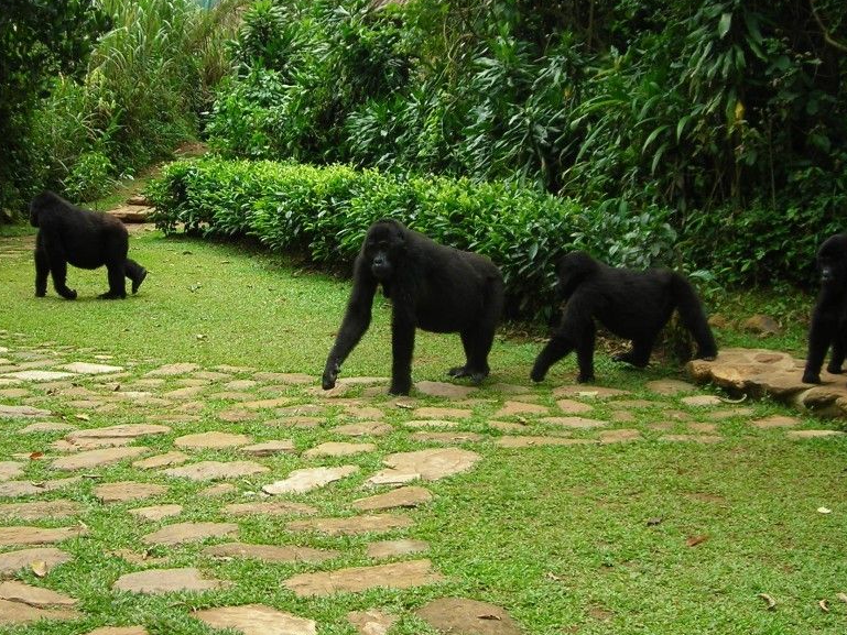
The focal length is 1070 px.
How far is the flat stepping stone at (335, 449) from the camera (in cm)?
551.2
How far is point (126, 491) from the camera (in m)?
4.87
